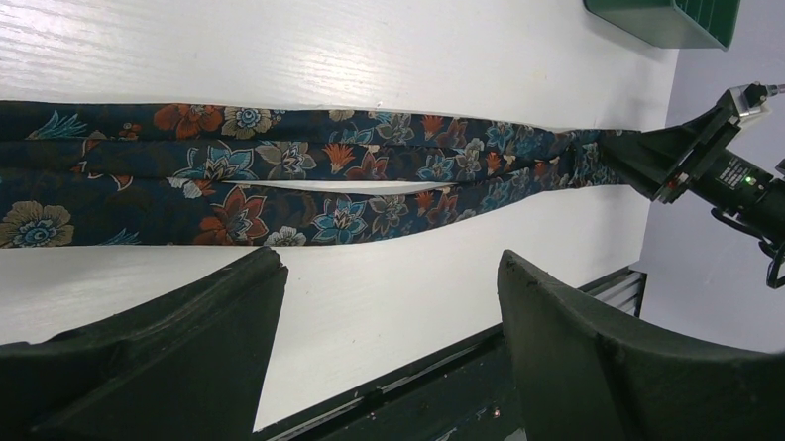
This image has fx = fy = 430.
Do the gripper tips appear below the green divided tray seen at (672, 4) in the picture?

yes

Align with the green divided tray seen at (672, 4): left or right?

right

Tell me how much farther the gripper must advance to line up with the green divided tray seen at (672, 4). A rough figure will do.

approximately 30 centimeters

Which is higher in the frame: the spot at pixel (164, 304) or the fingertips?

the fingertips

